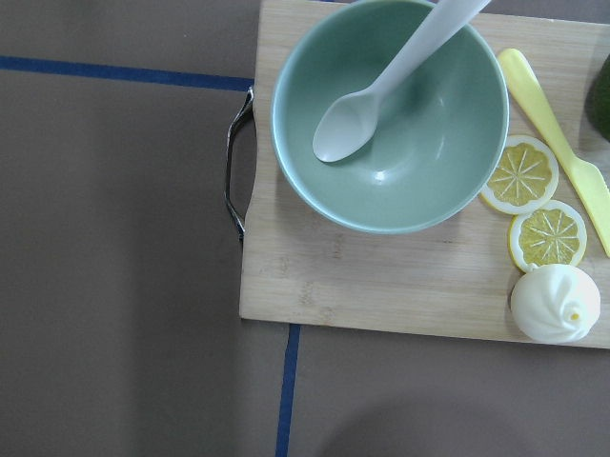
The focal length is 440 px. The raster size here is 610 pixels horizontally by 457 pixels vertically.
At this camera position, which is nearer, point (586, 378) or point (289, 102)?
point (289, 102)

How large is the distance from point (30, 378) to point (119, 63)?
0.27m

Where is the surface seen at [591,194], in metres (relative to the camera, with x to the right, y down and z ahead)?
(0.213, -0.024, 0.328)

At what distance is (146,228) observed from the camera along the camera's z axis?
0.35 m

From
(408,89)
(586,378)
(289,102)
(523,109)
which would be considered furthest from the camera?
(586,378)

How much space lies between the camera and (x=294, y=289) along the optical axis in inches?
13.29

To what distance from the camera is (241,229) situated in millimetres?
340

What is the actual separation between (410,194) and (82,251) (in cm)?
26.0

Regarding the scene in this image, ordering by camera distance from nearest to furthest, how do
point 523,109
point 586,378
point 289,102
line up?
point 289,102 < point 523,109 < point 586,378

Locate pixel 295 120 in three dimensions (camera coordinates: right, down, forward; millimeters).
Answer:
(-7, -69, 283)

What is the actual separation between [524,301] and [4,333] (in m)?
0.41

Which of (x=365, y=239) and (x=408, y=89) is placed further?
(x=365, y=239)

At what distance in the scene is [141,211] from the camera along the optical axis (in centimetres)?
35.1

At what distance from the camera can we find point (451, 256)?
33.5 centimetres

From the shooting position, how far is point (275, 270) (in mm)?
337

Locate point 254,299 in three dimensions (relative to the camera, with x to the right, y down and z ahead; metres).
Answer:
(-0.040, 0.056, 0.339)

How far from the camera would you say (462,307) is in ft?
1.11

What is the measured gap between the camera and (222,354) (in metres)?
0.36

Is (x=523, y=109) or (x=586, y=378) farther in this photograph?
(x=586, y=378)

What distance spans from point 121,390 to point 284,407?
13.5cm

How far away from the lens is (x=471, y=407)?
0.35 meters

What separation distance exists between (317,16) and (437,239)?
18.7 cm
